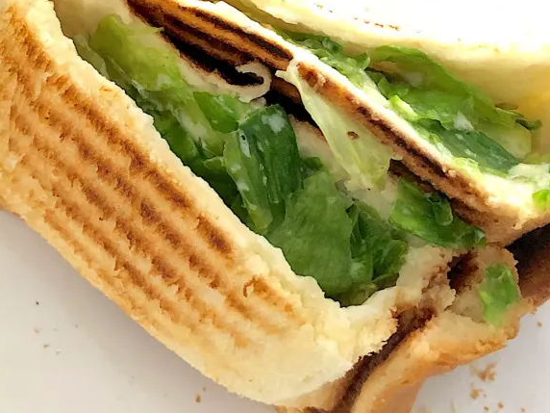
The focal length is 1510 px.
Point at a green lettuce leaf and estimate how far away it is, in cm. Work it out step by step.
Location: (439, 88)
Edge pixels: (370, 53), (536, 126)
Size in the image = sqrt((536 - 370)**2 + (126 - 53)**2) = 181 px
Real size ~ 3.7 cm
Distance from the camera = focal length * real size / size in the image = 1510 * 3.7 / 181 = 30.9 cm
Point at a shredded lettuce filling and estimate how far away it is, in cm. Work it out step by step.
Location: (270, 171)
Edge pixels: (77, 38), (400, 264)
Size in the image = sqrt((400 - 77)**2 + (264 - 38)**2) = 394 px
Real size ~ 7.8 cm
Distance from the camera = focal length * real size / size in the image = 1510 * 7.8 / 394 = 29.9 cm
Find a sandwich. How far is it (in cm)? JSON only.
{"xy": [218, 189], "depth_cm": 30.3}
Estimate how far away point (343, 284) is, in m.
0.30
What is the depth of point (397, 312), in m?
0.29
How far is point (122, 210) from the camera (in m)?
0.30
